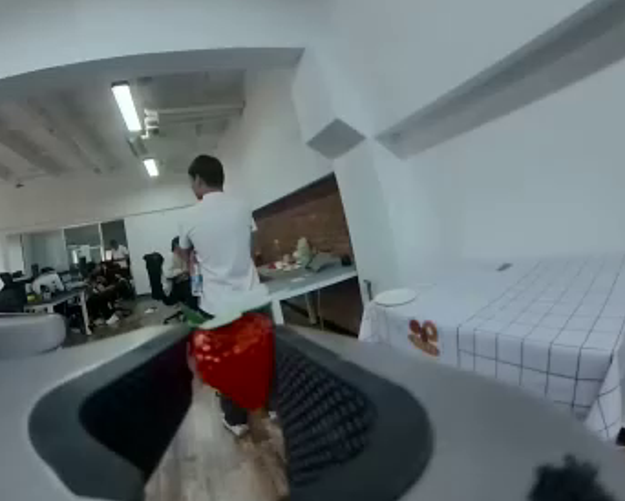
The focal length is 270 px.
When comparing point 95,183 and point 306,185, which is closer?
point 306,185

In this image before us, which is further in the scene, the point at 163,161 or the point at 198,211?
the point at 163,161

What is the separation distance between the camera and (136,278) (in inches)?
178.56

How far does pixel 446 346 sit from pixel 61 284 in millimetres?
4187

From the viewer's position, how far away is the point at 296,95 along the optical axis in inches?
62.21

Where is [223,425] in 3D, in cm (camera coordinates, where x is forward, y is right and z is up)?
(156.7, -47.7, -109.0)

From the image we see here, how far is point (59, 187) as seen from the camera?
371.7 centimetres

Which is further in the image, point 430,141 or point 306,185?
point 306,185

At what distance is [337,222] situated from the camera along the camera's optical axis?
7.397 ft

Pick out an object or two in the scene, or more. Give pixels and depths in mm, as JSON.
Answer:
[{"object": "red strawberry", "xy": [234, 361], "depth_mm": 99}, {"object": "plate", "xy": [391, 298], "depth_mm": 1062}]

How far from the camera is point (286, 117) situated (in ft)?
7.243

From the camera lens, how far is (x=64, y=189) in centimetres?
377.0

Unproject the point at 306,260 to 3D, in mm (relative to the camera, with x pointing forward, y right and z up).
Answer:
(2432, -52, -87)

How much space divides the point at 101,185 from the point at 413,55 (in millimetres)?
5365

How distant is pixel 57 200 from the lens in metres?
3.726

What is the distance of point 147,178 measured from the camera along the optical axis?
4457 millimetres

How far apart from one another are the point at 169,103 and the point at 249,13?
2317 mm

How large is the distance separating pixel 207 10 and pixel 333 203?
1.639 meters
